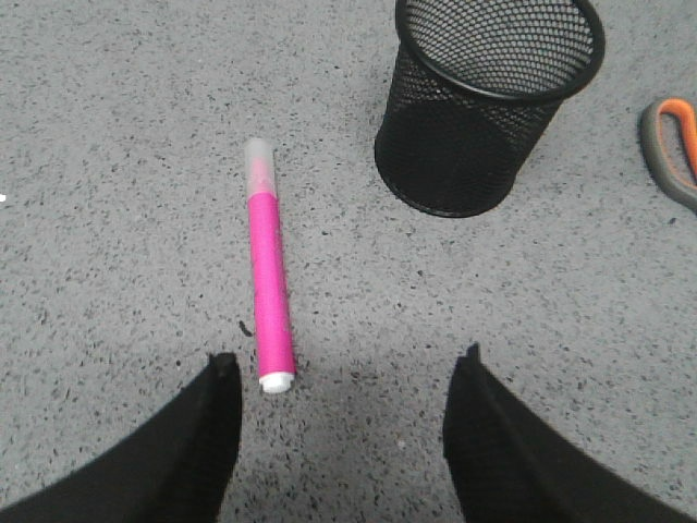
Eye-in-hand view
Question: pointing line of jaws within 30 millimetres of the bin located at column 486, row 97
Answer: no

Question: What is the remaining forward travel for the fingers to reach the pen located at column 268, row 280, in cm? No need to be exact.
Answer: 13 centimetres

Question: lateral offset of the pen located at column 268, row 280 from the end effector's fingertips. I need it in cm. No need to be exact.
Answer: 4 centimetres to the left

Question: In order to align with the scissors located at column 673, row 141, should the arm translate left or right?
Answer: right

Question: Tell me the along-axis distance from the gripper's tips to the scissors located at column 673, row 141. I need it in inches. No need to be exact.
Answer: 9 inches

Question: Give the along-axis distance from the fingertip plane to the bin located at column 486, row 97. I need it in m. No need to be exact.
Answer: 0.11 metres

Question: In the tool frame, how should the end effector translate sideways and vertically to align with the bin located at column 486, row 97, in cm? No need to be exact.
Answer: 5 centimetres to the right and 5 centimetres up

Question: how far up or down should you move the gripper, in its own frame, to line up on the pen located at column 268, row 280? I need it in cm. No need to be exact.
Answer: 3 centimetres down

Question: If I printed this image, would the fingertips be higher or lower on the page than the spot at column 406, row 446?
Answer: higher

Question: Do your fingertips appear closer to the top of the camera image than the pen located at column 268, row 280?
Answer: no

